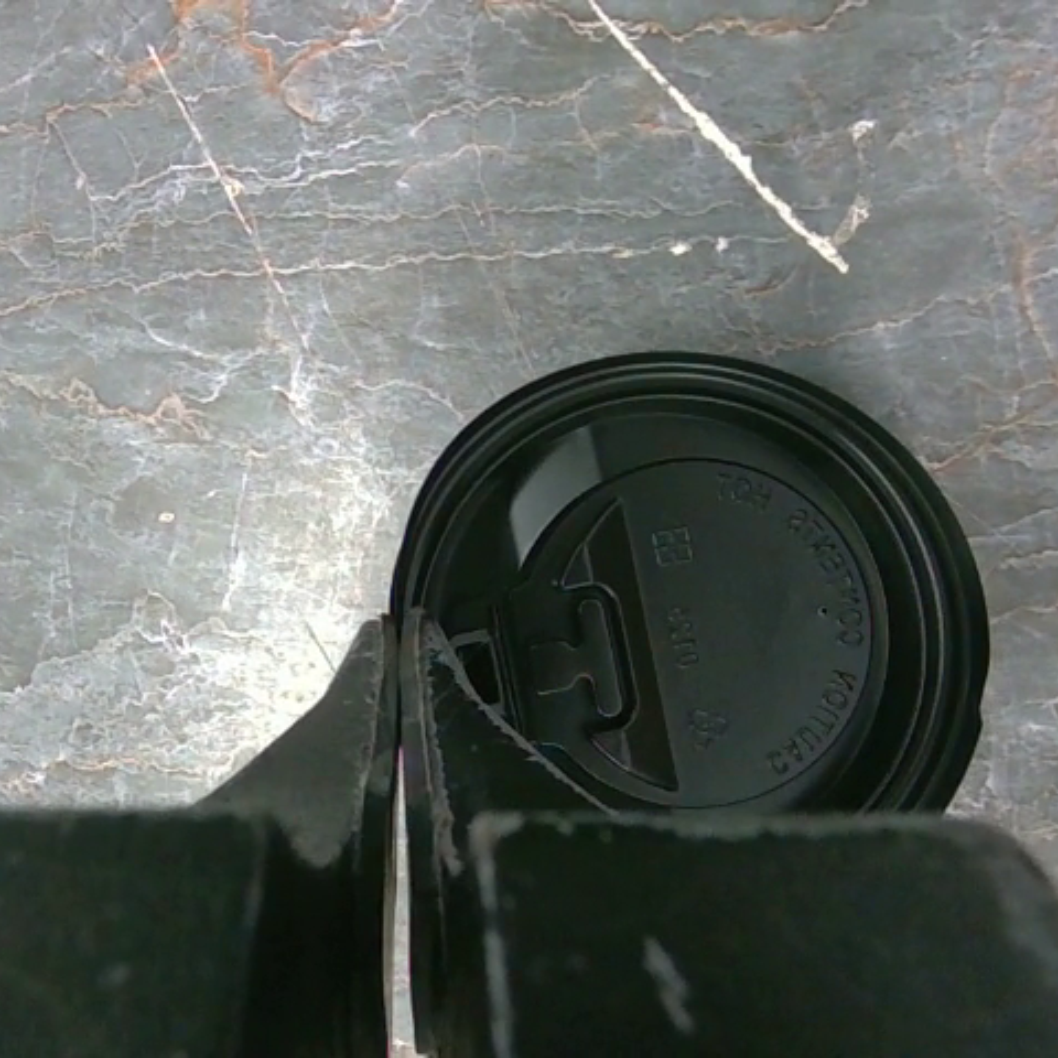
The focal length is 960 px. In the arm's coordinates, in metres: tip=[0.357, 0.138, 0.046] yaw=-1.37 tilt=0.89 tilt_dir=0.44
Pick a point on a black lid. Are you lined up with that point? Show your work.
Black lid: at (686, 563)
Going straight down, the gripper lands at: (457, 613)
Gap right in the image ≈ 0.042 m
Gap up in the image ≈ 0.012 m
Image right, in the arm's axes = (cos(yaw), sin(yaw)) = (cos(-1.37), sin(-1.37)) = (0.199, -0.980)
Image up, in the arm's axes = (-sin(yaw), cos(yaw)) = (0.980, 0.199)
Move = gap right × image right + gap up × image up = 0.042 × (0.199, -0.980) + 0.012 × (0.980, 0.199) = (0.020, -0.039) m
Goal = tip + move = (0.357, 0.138) + (0.020, -0.039) = (0.377, 0.099) m
Length of the move = √(0.020² + (-0.039)²) = 0.044 m
Lined up (within 0.02 m)? 0.044 ≥ 0.02, so no
